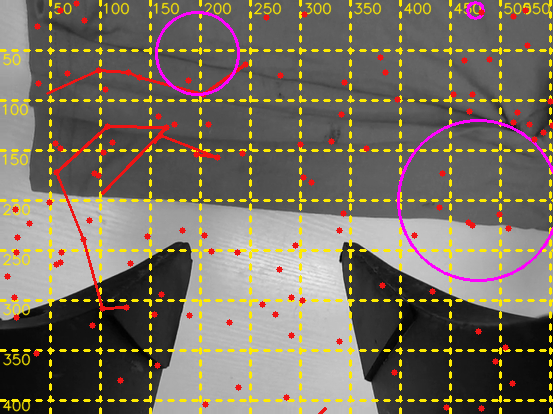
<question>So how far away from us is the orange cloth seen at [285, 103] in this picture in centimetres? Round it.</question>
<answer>24 centimetres</answer>
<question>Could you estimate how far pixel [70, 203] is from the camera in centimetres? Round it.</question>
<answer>22 centimetres</answer>
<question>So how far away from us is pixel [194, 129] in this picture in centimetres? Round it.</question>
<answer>23 centimetres</answer>
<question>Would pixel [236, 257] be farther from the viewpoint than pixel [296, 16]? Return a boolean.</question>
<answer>True</answer>
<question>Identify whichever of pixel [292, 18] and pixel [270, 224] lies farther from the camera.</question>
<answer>Pixel [270, 224]</answer>
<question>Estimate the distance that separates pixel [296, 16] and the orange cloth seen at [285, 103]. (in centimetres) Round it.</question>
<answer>6 centimetres</answer>
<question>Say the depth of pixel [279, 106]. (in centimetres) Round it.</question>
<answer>24 centimetres</answer>
